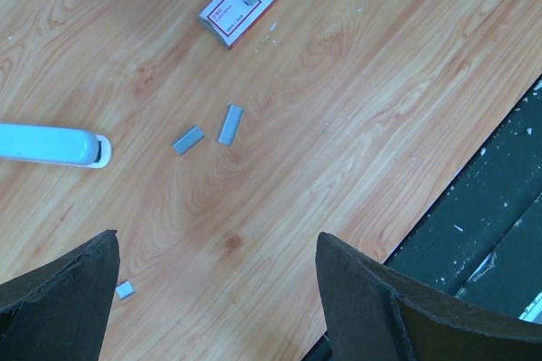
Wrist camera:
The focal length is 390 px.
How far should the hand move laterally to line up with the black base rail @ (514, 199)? right: 26.1 cm
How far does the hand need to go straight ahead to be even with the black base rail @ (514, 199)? about 13.0 cm
